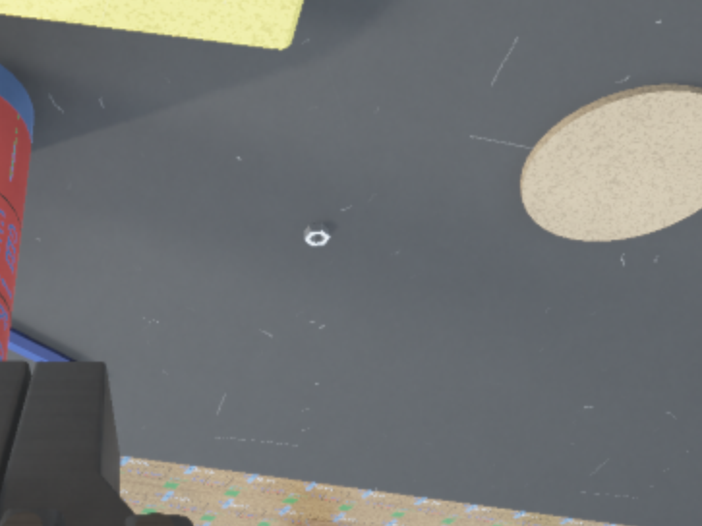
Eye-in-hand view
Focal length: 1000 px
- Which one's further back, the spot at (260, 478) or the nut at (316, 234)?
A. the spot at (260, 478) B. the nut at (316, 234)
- A.
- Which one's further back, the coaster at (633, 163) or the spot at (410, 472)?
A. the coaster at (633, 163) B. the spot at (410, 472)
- B.
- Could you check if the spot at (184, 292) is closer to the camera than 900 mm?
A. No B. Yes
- B.
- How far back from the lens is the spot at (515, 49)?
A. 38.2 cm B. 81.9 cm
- A.
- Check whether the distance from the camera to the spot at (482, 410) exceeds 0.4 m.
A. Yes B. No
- A.
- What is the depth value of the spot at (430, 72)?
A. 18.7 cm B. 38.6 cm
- B.
